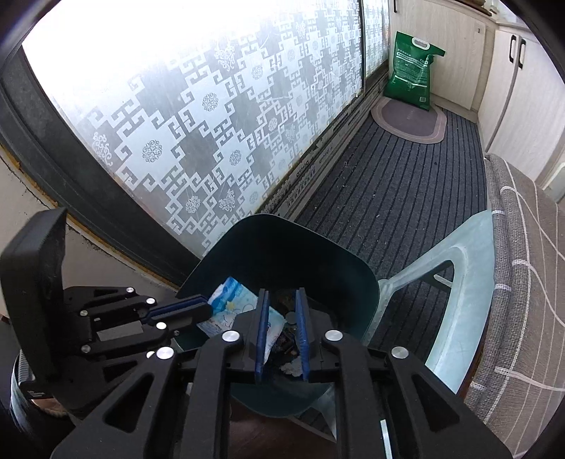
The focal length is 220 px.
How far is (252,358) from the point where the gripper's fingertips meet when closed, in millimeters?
62

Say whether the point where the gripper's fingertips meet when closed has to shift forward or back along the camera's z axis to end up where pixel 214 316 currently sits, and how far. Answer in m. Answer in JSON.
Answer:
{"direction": "forward", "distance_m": 0.035}

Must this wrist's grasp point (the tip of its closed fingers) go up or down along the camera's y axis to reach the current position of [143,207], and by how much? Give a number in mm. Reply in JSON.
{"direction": "up", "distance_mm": 78}

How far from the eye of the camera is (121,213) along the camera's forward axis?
0.21 m

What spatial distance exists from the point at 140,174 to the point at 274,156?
298 mm

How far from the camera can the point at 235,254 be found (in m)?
0.33

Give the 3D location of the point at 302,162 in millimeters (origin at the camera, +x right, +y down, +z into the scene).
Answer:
(56, -202, 557)

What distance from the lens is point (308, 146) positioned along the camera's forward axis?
55.7cm

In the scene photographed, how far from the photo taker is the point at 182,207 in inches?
12.02

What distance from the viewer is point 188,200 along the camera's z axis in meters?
0.31

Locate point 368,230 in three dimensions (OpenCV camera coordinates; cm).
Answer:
(24.2, -2.1, 57.2)

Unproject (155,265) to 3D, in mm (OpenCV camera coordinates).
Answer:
(-186, 40, 278)

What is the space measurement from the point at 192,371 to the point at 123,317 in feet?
0.39

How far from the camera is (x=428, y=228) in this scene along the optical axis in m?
0.54

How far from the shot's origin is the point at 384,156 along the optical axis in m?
0.69

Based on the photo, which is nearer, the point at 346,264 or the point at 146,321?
the point at 146,321

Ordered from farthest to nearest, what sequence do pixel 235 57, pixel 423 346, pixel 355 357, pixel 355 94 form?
pixel 355 94 > pixel 423 346 > pixel 235 57 > pixel 355 357

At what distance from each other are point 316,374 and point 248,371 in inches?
0.94

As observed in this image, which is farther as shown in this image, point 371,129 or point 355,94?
point 371,129

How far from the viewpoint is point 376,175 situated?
0.66 metres

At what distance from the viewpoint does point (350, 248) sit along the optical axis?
1.831 ft

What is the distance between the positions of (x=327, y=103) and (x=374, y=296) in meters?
0.55

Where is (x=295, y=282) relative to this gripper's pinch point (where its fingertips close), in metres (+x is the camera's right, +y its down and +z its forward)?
(0.029, 0.063, 0.351)

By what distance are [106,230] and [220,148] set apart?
21.3 centimetres

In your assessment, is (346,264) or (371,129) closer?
(346,264)

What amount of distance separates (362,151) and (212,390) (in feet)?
2.71

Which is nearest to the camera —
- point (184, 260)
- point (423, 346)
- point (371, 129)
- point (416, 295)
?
point (184, 260)
